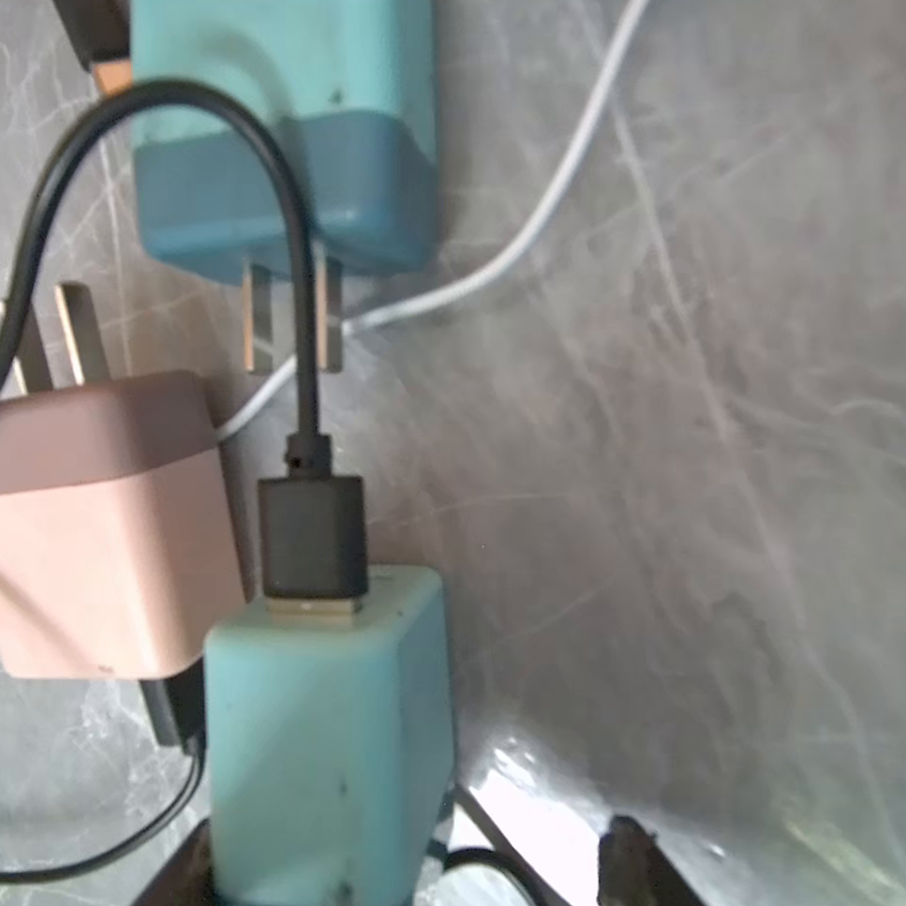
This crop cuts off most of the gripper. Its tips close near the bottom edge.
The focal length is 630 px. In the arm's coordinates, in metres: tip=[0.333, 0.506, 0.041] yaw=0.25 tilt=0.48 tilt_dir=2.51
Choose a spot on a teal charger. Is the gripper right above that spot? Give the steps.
Teal charger: at (325, 772)
Going straight down, the gripper lands at: (420, 852)
Error right in the picture ≈ -0.006 m
Error up in the picture ≈ 0.020 m
Picture right, in the arm's axes = (cos(yaw), sin(yaw)) = (cos(0.25), sin(0.25)) = (0.969, 0.247)
Picture up, in the arm's axes = (-sin(yaw), cos(yaw)) = (-0.247, 0.969)
Move = error right × picture right + error up × picture up = -0.006 × (0.969, 0.247) + 0.020 × (-0.247, 0.969) = (-0.011, 0.018) m
Target = tip + move = (0.333, 0.506) + (-0.011, 0.018) = (0.322, 0.524) m
Length of the move = √((-0.011)² + 0.018²) = 0.021 m
Lined up (within 0.02 m)? 0.021 ≥ 0.02, so no
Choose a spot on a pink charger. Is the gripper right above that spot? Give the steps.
Pink charger: at (91, 537)
Going straight down, the gripper lands at: (420, 852)
Error right in the picture ≈ -0.051 m
Error up in the picture ≈ 0.043 m
Picture right, in the arm's axes = (cos(yaw), sin(yaw)) = (cos(0.25), sin(0.25)) = (0.969, 0.247)
Picture up, in the arm's axes = (-sin(yaw), cos(yaw)) = (-0.247, 0.969)
Move = error right × picture right + error up × picture up = -0.051 × (0.969, 0.247) + 0.043 × (-0.247, 0.969) = (-0.060, 0.029) m
Target = tip + move = (0.333, 0.506) + (-0.060, 0.029) = (0.273, 0.535) m
Length of the move = √((-0.060)² + 0.029²) = 0.067 m
Lined up (within 0.02 m)? 0.067 ≥ 0.02, so no
